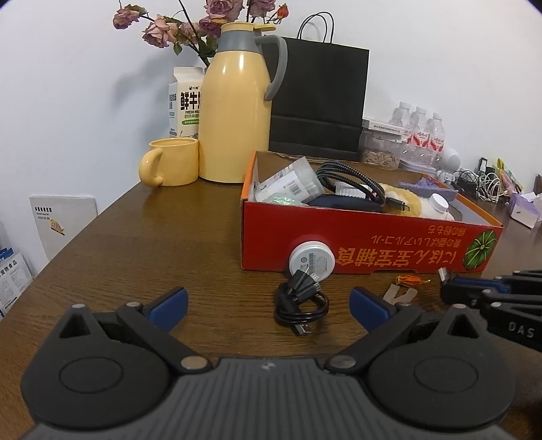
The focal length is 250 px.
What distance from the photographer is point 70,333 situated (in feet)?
0.211

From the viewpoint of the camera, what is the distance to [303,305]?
19.9 cm

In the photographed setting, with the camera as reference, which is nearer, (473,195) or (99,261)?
(99,261)

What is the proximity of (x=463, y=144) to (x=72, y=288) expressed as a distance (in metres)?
1.037

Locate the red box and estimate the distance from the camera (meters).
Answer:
[369,247], 0.223 meters

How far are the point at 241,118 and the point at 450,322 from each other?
1.381ft

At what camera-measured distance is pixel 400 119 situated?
622mm

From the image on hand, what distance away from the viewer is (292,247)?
8.72 inches

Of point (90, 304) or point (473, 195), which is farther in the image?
point (473, 195)

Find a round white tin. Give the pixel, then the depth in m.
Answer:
[312, 259], 0.213 m

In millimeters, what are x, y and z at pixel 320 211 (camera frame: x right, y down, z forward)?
(41, -7, 205)

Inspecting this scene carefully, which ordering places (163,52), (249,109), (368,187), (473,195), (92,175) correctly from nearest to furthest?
(368,187), (249,109), (163,52), (473,195), (92,175)

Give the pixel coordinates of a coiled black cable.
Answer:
(301,303)

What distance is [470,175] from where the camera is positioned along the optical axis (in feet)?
2.082

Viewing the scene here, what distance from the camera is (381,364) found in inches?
2.14

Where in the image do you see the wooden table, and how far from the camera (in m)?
(135, 244), 0.258 m

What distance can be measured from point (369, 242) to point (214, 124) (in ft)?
1.089

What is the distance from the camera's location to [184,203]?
367 mm

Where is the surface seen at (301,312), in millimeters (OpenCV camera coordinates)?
(22, 67, 175)

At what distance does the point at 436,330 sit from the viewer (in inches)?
2.64

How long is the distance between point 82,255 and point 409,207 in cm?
38.4
